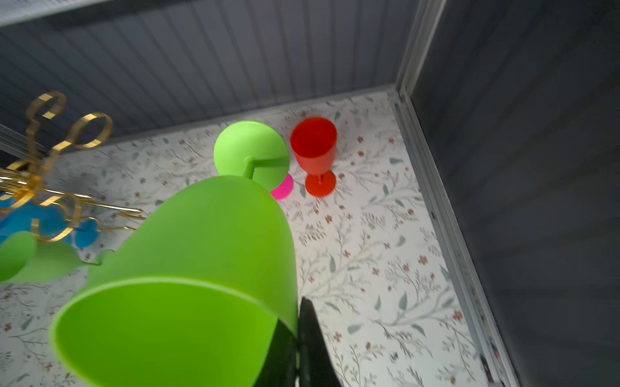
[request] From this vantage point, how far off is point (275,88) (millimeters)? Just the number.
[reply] 619
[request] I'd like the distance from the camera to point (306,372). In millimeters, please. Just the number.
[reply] 60
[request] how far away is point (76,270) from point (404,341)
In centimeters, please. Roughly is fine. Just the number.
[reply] 75
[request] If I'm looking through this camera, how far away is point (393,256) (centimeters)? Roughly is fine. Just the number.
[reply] 43
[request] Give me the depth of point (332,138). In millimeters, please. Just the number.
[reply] 393
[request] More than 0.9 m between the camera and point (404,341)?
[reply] Nope
